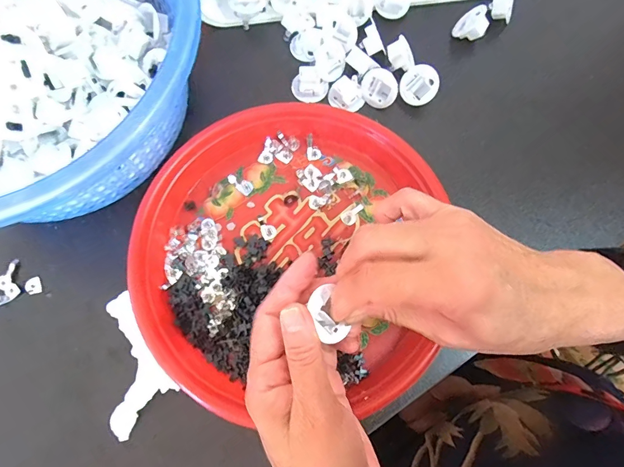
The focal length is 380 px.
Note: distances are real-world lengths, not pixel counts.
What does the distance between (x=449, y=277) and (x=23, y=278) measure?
12.79 inches

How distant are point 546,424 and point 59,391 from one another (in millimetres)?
363

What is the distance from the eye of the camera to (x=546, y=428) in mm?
273

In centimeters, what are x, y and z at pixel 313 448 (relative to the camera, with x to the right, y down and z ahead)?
(0.1, 10.4, 18.1)

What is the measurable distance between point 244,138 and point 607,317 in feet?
0.901

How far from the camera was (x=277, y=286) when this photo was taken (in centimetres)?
22.0

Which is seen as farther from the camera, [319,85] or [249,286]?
[319,85]

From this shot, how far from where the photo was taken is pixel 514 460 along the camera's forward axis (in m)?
0.259

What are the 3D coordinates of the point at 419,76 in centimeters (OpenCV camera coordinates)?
(9.4, -13.8, 33.0)

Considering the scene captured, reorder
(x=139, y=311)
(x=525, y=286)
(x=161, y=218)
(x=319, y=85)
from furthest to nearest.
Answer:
(x=319, y=85) > (x=161, y=218) > (x=139, y=311) > (x=525, y=286)

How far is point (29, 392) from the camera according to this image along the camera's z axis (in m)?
0.284

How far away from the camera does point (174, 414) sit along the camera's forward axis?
27.6 centimetres

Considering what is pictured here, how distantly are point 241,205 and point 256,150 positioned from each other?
52 millimetres

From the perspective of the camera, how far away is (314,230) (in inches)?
12.07

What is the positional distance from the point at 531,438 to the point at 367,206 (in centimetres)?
20.6

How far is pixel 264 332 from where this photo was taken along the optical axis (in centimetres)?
21.3

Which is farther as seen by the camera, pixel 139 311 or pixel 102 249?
pixel 102 249

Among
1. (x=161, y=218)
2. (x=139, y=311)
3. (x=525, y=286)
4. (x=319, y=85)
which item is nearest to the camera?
(x=525, y=286)

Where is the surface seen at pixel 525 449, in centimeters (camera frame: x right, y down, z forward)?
(14.9, 15.1, 26.3)

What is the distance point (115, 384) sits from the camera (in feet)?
0.922

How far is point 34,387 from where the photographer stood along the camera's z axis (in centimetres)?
28.6

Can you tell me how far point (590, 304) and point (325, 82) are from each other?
0.864 ft
